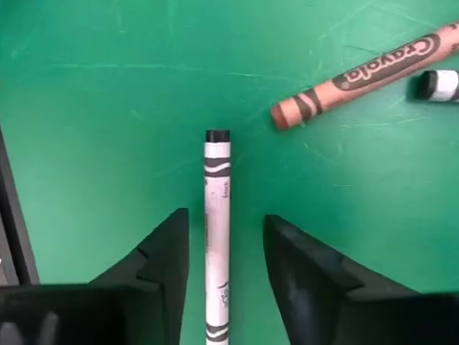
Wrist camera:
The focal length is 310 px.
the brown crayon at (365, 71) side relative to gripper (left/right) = right
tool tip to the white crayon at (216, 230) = 2cm
